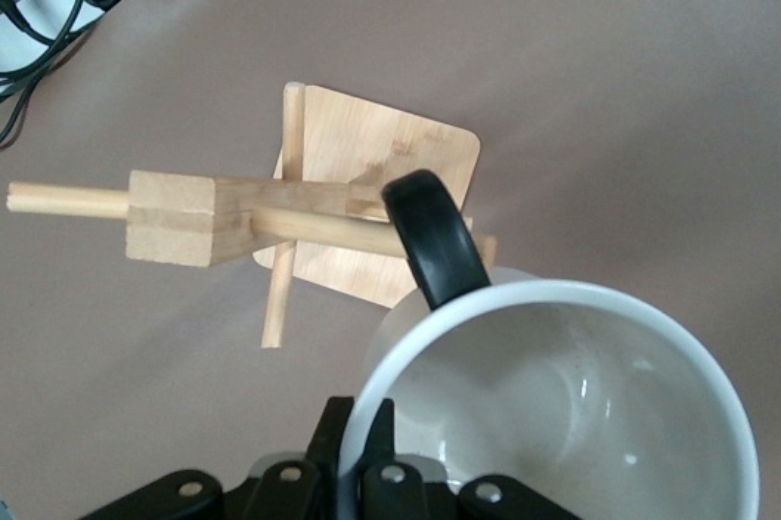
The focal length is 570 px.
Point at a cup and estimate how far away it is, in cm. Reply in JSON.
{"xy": [560, 386], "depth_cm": 18.2}
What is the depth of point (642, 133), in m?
0.464
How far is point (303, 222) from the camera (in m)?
0.178
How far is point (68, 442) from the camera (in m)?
0.543
